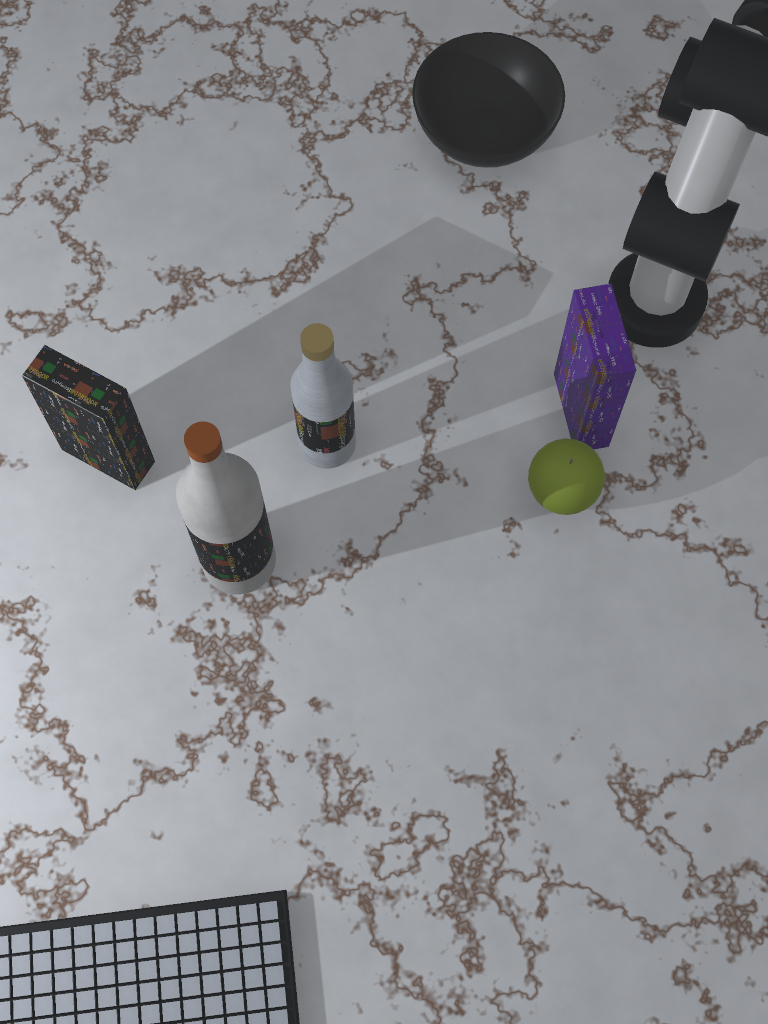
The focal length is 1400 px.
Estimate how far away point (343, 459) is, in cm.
146.1
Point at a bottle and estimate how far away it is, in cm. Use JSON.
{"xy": [323, 401], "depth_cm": 133.0}
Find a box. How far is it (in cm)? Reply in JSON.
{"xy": [594, 366], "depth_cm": 131.4}
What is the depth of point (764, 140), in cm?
161.6
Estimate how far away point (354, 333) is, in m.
1.527
